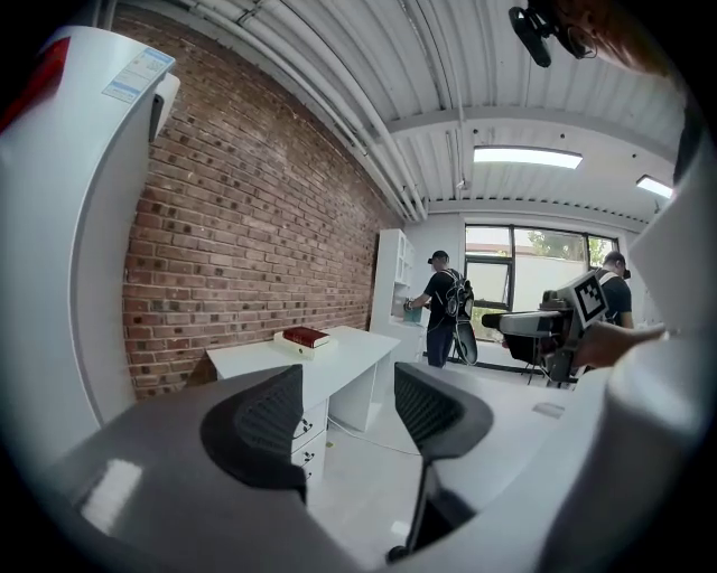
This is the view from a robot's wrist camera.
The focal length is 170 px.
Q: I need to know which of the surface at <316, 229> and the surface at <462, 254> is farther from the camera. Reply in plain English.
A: The farther one is the surface at <462, 254>.
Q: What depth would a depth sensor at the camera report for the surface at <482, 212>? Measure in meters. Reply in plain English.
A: 2.59 m, roughly.
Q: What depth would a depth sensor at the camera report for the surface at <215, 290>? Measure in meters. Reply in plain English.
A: Around 0.71 m.
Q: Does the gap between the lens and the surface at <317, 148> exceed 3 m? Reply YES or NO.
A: NO
